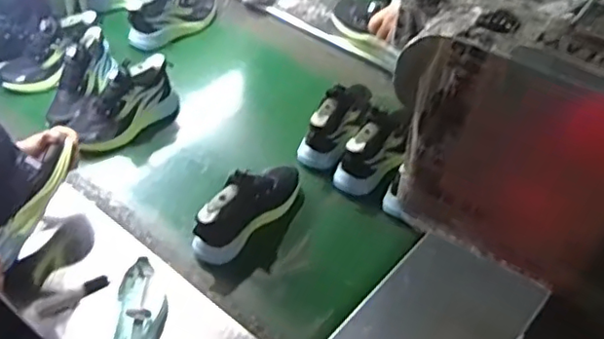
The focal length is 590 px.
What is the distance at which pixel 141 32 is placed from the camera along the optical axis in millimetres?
1548

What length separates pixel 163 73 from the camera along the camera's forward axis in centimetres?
134.6

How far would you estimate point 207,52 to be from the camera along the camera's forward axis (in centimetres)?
159.3

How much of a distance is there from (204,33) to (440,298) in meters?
0.985

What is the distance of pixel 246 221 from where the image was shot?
1.135 meters

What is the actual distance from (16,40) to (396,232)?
3.410ft

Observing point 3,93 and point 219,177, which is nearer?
point 219,177

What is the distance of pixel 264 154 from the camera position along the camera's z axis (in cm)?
132.4

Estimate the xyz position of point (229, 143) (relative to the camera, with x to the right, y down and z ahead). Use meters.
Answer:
(-0.165, -0.057, 1.340)

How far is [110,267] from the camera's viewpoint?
1.061 m

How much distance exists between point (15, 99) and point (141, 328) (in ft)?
2.594

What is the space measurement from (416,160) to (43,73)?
1.149 m

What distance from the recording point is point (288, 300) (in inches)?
41.54

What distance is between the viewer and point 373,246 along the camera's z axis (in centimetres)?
113.1

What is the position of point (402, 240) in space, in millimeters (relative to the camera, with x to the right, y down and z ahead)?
(193, 137, 1140)

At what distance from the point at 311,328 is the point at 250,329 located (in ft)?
0.345

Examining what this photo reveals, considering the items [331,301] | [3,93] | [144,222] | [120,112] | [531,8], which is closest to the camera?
[531,8]

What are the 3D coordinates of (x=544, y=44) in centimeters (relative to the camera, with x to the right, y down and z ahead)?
(18.0, -9.2, 46.0)

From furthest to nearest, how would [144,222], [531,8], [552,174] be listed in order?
[144,222]
[552,174]
[531,8]

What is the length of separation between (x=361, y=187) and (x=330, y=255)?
0.177m

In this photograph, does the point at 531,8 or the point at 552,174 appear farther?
the point at 552,174

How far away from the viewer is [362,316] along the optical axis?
0.993 metres
